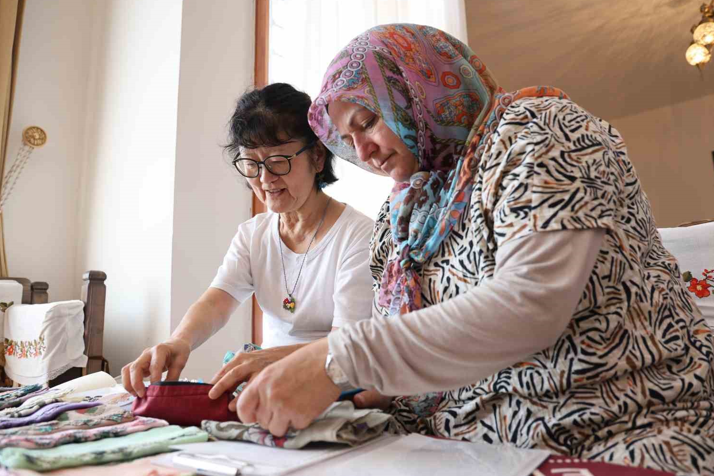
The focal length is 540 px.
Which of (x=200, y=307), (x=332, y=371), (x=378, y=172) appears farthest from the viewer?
(x=200, y=307)

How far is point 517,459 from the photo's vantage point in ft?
1.77

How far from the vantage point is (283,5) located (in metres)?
2.67

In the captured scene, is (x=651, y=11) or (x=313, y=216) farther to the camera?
(x=651, y=11)

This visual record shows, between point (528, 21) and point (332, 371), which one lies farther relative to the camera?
point (528, 21)

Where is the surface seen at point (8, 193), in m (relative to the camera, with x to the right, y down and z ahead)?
(-1.78, -0.23, 2.79)

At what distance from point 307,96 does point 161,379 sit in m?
0.82

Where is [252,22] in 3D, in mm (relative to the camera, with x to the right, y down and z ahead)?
(-497, -1019, 2579)

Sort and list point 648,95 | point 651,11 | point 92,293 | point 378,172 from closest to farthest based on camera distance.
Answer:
point 378,172, point 92,293, point 651,11, point 648,95

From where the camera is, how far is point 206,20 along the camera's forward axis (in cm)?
241

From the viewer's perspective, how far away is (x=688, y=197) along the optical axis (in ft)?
19.6

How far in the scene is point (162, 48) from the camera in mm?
2454

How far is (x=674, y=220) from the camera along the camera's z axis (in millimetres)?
6145

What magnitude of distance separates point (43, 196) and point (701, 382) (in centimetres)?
316

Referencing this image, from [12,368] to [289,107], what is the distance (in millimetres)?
1642

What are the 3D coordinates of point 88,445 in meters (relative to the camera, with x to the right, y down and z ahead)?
(-0.32, 0.24, 0.64)

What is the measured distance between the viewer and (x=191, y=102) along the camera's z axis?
2.34 m

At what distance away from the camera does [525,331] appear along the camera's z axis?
63 cm

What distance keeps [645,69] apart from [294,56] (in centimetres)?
420

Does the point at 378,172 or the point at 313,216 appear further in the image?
the point at 313,216

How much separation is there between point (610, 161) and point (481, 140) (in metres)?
0.19

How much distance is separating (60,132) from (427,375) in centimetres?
306

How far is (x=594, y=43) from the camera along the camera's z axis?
4.59 metres
